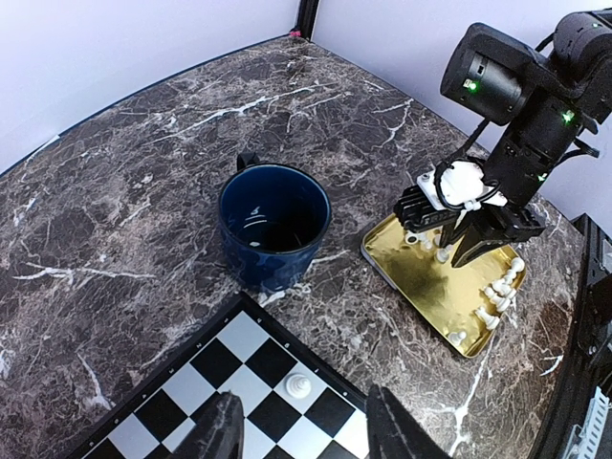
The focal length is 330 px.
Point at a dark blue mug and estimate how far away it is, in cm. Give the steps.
Pixel: (274, 209)
Edges: (242, 284), (292, 167)
Apparent span = √((292 - 242)² + (284 - 167)²) = 127 px
Real span ≈ 11.0 cm
Depth = focal length × real span / apparent span = 330 × 11.0 / 127 = 28.6 cm
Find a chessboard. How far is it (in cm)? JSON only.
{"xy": [241, 354], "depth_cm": 25.2}
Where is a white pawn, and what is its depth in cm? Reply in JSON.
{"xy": [491, 320], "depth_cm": 30.1}
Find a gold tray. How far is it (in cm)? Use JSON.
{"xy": [445, 292], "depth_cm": 32.9}
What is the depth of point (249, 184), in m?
0.279
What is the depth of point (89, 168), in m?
0.348
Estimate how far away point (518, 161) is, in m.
0.224
